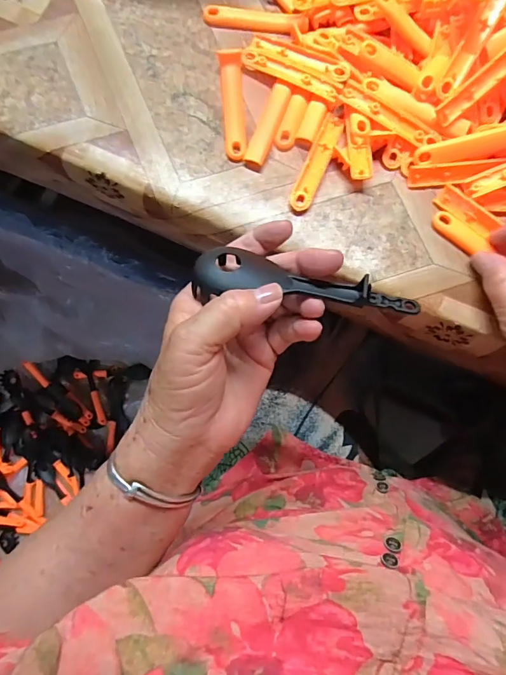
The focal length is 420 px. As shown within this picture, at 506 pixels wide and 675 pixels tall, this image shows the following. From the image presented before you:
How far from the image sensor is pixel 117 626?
0.20 m

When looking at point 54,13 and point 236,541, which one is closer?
point 236,541

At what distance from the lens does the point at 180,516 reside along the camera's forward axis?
0.874ft

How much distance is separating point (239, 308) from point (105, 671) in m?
0.17

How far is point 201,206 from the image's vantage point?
11.41 inches

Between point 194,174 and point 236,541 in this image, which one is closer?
point 236,541

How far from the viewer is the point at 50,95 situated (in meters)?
0.30

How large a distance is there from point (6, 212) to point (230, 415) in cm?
52.7

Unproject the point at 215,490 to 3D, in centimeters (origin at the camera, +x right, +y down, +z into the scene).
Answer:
(-3.6, 14.6, 40.3)

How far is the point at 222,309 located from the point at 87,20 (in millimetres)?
260

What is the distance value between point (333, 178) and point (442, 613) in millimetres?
262

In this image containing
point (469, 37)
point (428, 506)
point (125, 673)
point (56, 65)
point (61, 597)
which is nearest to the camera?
point (125, 673)

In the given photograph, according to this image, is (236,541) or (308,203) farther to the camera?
(308,203)

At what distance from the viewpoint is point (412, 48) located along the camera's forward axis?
298mm

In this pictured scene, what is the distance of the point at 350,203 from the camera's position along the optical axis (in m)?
0.29

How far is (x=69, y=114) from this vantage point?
296 millimetres

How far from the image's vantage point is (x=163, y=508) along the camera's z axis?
25.7 cm

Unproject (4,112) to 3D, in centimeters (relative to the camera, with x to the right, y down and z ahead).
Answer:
(-17.4, -15.8, 29.5)

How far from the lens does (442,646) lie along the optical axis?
0.20 meters

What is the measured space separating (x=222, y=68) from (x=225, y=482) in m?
0.35

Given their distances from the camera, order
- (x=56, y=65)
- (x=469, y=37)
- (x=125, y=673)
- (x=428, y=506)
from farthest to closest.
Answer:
(x=428, y=506)
(x=56, y=65)
(x=469, y=37)
(x=125, y=673)

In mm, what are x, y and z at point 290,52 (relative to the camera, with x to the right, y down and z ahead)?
(27, -203, 301)

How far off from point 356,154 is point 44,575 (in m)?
0.33
